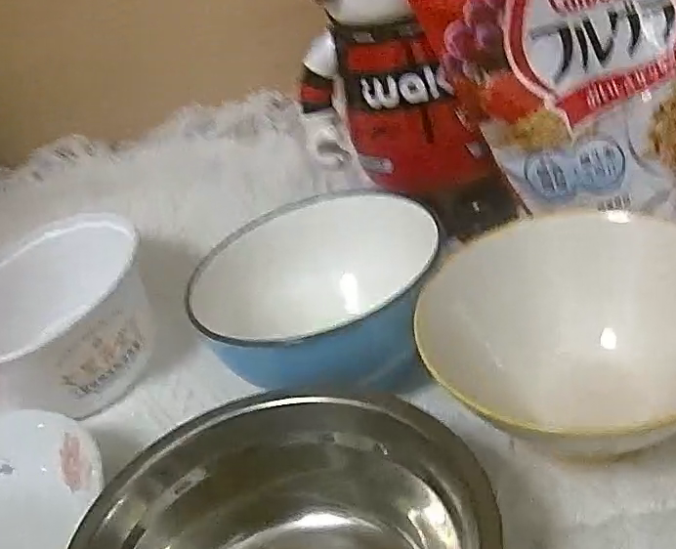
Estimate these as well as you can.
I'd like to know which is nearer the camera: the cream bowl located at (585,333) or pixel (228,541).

pixel (228,541)

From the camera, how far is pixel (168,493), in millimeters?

291 millimeters

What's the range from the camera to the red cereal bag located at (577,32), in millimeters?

389 millimeters

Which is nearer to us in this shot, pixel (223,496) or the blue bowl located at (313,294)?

pixel (223,496)

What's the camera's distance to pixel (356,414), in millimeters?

289 millimeters

